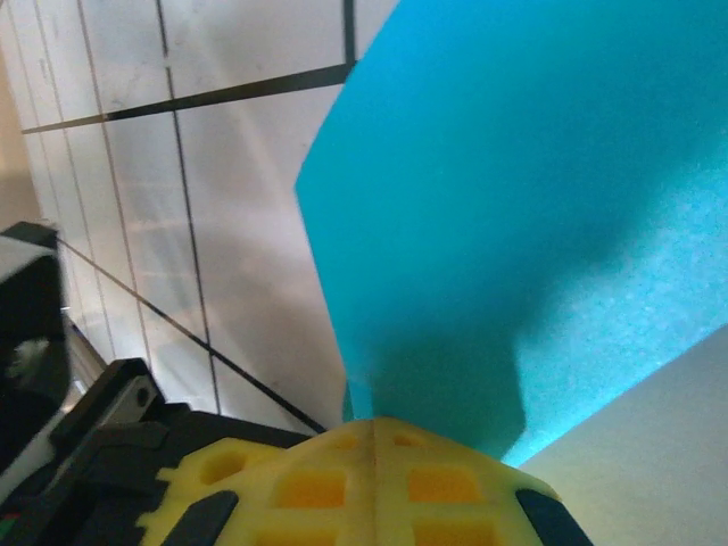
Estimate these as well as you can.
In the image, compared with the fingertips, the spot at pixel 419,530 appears lower.
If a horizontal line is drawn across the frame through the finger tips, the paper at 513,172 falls above it.
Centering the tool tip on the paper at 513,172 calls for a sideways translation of 2.1cm right.
